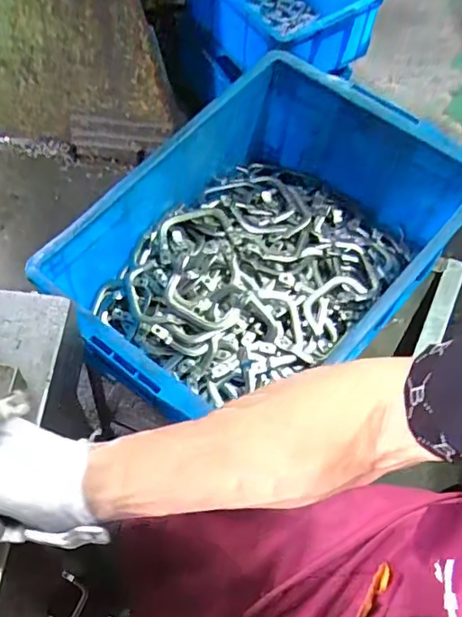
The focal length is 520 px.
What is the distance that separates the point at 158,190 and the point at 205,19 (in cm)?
111.4

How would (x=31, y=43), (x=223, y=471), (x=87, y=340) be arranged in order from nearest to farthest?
(x=223, y=471) < (x=87, y=340) < (x=31, y=43)

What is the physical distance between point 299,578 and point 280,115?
24.81 inches

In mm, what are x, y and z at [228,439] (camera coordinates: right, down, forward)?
(-2, 87, 325)

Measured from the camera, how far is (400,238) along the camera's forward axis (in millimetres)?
825

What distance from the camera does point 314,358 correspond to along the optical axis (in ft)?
2.265

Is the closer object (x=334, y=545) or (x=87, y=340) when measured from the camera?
(x=334, y=545)

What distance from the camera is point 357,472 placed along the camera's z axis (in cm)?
35.5

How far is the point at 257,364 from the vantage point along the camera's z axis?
681 mm

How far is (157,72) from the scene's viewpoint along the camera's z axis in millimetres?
1606

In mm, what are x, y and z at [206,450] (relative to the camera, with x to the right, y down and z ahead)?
(-16, 94, 319)

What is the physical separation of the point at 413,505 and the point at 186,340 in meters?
0.344

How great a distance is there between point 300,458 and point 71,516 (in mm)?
151

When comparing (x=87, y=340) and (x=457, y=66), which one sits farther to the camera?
(x=457, y=66)

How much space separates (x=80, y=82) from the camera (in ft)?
5.314

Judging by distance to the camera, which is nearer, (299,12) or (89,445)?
(89,445)

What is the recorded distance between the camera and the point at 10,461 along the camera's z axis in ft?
0.922

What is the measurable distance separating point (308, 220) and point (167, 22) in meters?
1.194

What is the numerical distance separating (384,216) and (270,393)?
544mm

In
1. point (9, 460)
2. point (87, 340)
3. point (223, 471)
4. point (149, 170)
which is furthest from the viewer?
point (149, 170)

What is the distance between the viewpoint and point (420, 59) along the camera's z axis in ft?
6.414

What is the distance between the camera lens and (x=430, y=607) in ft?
1.205

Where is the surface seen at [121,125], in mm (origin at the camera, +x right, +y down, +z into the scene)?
(-333, -486, 1696)
